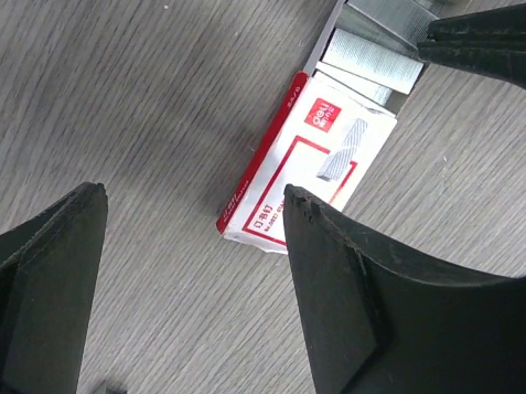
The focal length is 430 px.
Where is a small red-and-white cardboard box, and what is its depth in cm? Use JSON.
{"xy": [323, 140], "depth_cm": 15.5}
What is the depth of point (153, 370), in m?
0.20
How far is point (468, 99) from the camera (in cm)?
16.7
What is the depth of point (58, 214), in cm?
11.1
